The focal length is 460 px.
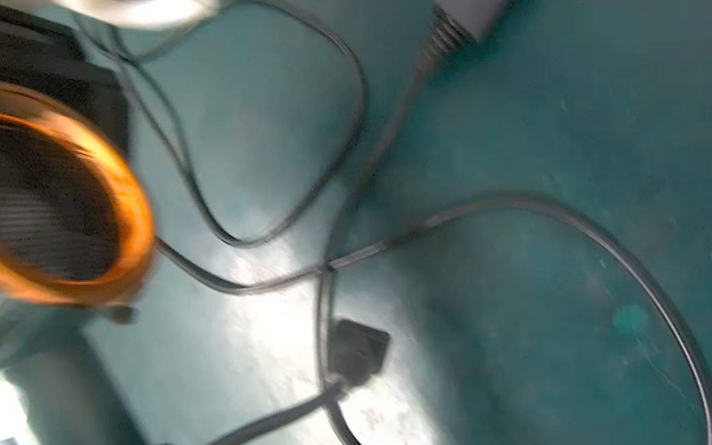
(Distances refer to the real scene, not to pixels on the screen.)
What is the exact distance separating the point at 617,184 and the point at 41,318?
0.807ft

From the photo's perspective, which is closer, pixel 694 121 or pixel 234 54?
pixel 694 121

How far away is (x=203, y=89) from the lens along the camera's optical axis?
0.34 m

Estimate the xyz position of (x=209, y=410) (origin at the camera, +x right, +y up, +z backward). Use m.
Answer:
(-0.102, -0.122, -0.312)

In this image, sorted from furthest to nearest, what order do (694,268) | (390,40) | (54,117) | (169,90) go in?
(169,90)
(390,40)
(694,268)
(54,117)

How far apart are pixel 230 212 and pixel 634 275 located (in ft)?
0.79

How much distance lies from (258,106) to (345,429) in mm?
207

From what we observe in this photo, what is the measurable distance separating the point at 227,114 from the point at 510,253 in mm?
213

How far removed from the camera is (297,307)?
293mm

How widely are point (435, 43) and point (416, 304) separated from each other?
0.445 ft

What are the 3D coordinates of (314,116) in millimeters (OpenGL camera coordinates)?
(-28, 66, -301)

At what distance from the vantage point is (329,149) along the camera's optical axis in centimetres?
29.4

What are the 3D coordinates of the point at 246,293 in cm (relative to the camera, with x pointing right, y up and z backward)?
(-7.5, -4.5, -30.7)

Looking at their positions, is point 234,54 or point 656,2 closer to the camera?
point 656,2

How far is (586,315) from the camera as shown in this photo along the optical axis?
233 mm

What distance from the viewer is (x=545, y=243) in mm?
243

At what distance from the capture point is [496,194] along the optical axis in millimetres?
253

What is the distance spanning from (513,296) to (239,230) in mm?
181

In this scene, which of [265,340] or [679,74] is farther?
[265,340]

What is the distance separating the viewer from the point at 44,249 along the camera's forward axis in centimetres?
12.7

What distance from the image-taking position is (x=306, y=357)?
288 mm

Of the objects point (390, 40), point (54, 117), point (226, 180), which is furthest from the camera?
point (226, 180)

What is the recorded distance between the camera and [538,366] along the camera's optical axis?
0.24 metres
